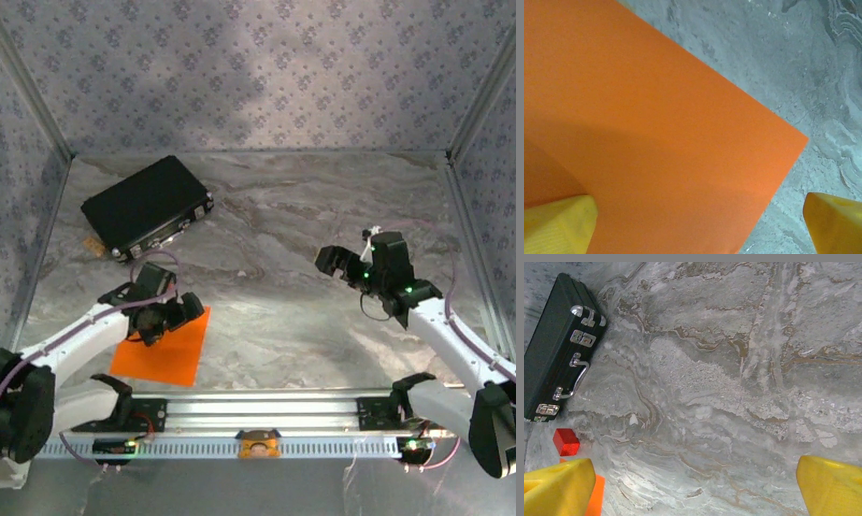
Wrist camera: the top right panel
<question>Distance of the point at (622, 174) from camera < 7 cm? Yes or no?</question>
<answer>No</answer>
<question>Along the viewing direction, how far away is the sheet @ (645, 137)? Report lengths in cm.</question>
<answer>9.1 cm</answer>
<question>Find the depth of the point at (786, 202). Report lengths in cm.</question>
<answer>13.8 cm</answer>
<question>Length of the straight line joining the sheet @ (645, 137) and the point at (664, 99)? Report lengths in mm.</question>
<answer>19 mm</answer>
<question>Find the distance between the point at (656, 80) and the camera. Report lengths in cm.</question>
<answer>8.8 cm</answer>
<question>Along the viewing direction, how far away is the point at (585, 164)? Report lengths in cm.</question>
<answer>8.7 cm</answer>
